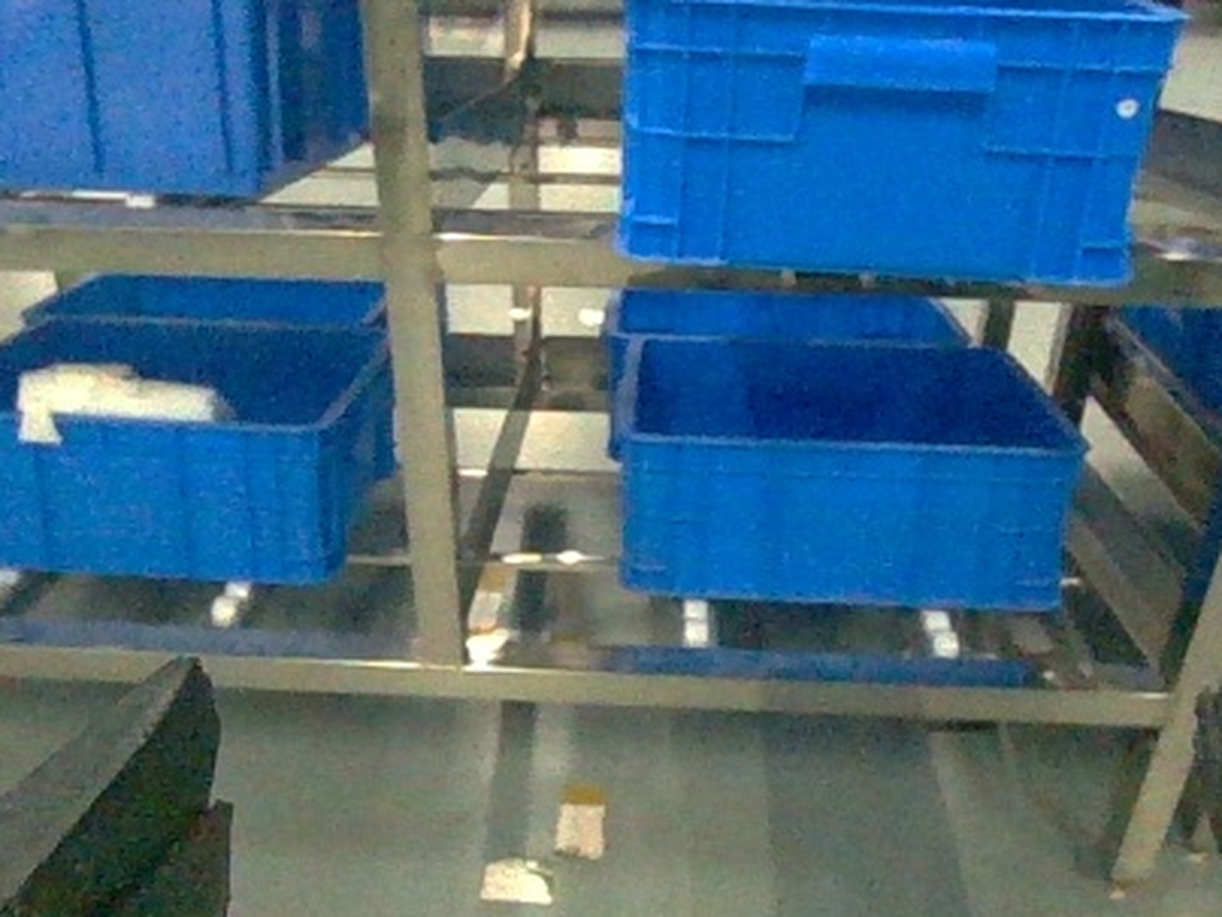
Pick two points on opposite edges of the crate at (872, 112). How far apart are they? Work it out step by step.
Actual size ≈ 30.4 cm
Opposite edges: (626, 97), (1148, 130)
Size in pixels = √((1148 − 626)² + (130 − 97)²) = 523 px
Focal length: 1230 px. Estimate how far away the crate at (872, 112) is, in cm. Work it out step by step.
Depth = focal length × actual size ÷ size in pixels = 1230 × 30.4 ÷ 523 = 71.5 cm
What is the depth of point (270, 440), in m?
1.106
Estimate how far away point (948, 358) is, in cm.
136.9
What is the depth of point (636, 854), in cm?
121.8
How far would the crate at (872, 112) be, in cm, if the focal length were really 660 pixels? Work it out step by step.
Depth = focal length × actual size ÷ size in pixels = 660 × 30.4 ÷ 523 = 38.4 cm
